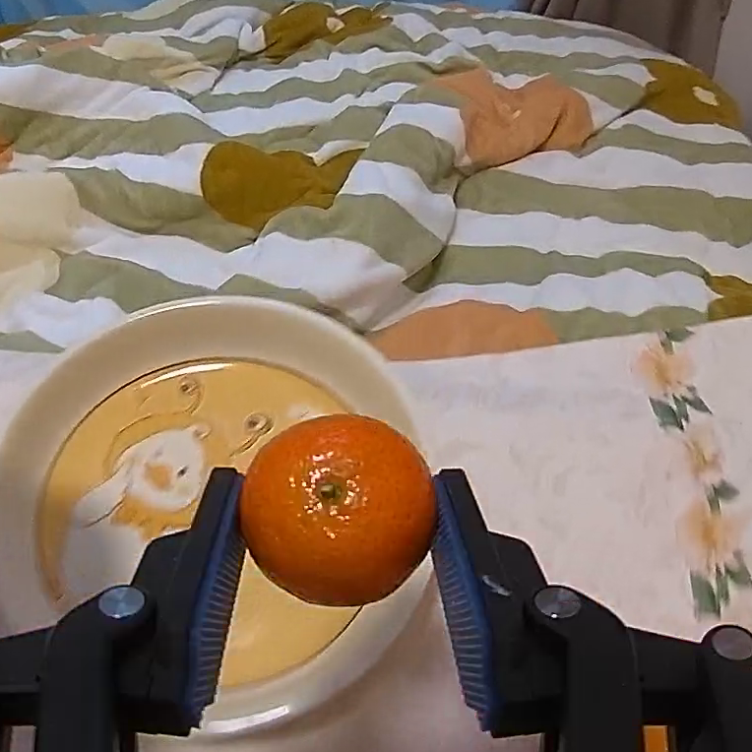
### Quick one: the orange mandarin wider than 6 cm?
no

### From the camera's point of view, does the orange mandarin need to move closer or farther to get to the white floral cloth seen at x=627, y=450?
farther

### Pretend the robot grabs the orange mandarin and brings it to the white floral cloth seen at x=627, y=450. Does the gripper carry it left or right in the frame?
right

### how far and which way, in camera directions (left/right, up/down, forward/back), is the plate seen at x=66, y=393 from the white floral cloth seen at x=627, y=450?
27.8 cm to the left, 2.8 cm up, 0.7 cm forward

